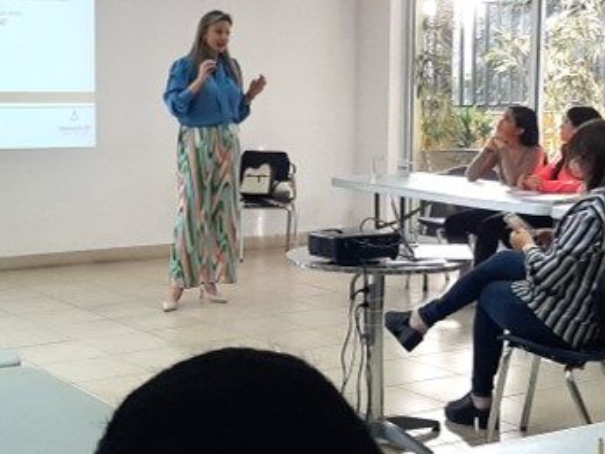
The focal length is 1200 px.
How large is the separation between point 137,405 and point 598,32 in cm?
768

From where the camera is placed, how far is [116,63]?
833 centimetres

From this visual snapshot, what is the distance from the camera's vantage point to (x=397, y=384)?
5346mm

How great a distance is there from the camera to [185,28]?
28.1 feet

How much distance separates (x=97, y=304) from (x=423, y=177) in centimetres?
206

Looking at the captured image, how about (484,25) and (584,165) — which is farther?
(484,25)

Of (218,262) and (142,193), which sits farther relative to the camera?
(142,193)

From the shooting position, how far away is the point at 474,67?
29.3 feet

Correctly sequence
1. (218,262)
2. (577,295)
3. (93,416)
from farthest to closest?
(218,262)
(577,295)
(93,416)

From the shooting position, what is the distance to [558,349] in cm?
417

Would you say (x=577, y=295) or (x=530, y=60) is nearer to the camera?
(x=577, y=295)

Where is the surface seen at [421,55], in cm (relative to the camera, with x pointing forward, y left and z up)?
(922, -92, 132)

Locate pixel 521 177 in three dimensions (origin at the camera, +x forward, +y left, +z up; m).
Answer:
(6.64, -1.21, 0.27)

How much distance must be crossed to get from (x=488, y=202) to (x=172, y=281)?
6.27 feet

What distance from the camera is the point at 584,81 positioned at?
26.4 ft

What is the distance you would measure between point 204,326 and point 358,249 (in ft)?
8.06

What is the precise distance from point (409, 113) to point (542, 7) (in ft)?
4.78

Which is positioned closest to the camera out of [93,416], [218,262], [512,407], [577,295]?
[93,416]

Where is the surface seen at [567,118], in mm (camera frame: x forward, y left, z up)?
(6699, -1471, 605)

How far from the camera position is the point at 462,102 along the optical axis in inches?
357

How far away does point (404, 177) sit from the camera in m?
7.07

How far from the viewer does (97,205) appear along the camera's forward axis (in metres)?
8.42

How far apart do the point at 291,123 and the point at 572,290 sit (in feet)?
17.2
